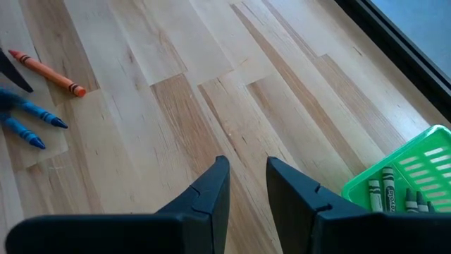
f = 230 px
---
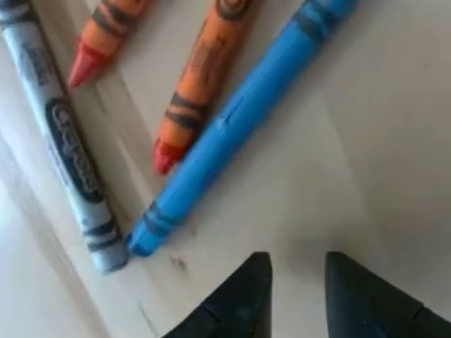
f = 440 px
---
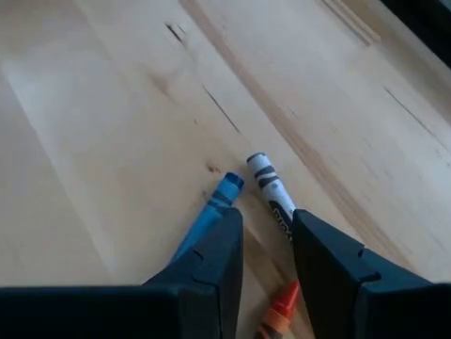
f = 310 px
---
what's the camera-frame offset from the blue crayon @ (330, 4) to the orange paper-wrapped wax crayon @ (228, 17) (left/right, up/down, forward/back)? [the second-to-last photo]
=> Left 2.1 cm, down 0.0 cm, forward 0.6 cm
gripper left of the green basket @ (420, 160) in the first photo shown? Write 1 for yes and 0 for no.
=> 1
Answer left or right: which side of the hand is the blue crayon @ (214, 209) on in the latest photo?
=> Left
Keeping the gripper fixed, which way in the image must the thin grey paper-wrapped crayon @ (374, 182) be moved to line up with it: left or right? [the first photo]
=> Left
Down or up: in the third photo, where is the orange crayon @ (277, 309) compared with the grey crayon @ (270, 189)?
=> Down
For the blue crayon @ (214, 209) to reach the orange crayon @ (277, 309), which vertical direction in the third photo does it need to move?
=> Down
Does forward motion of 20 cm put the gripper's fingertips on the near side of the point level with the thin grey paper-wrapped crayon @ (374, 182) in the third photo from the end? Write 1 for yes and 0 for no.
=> 0
